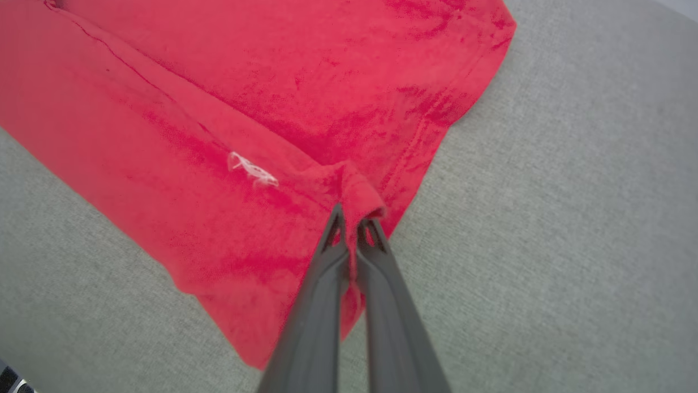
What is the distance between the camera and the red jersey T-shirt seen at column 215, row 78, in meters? approx. 0.168 m
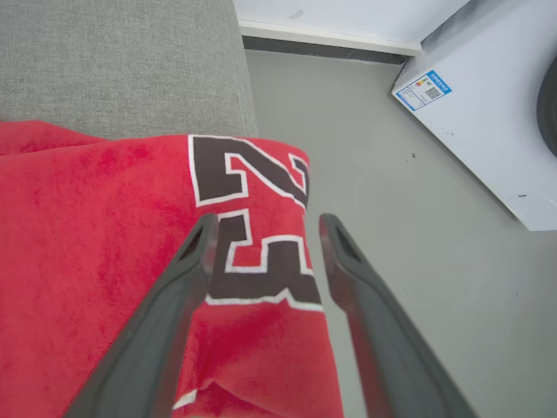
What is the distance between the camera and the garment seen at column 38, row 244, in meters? approx. 0.118 m
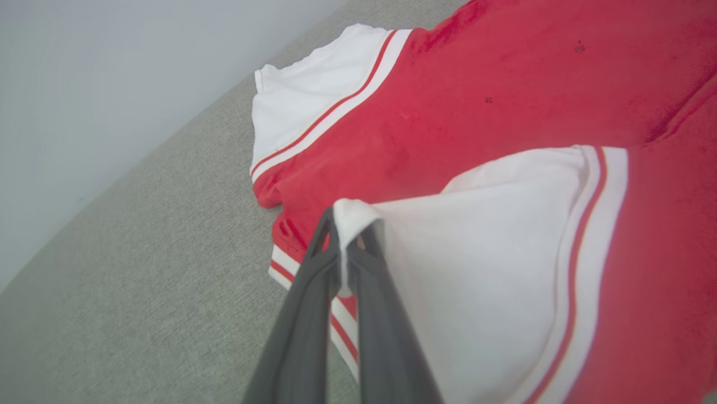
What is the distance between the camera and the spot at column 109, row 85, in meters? approx. 0.359 m
